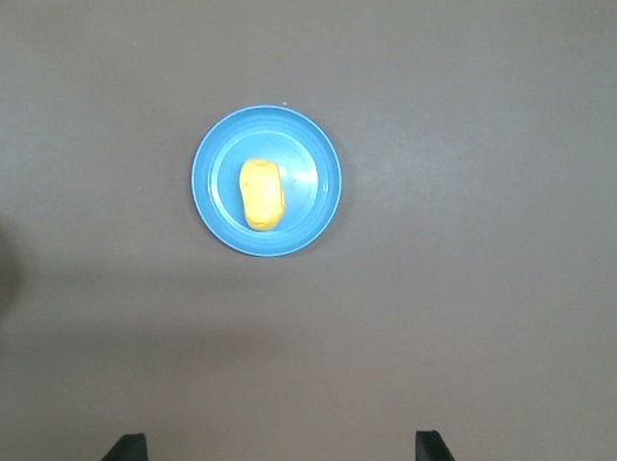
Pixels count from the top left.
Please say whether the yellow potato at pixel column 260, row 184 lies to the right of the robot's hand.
no
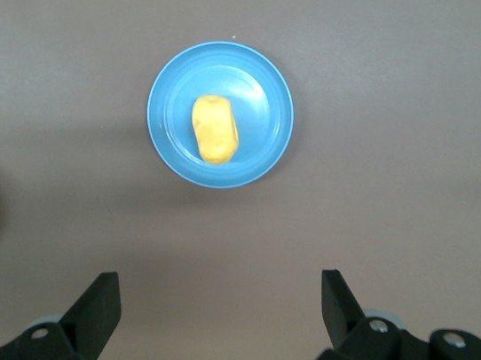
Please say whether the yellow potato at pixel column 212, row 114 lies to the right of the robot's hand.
no
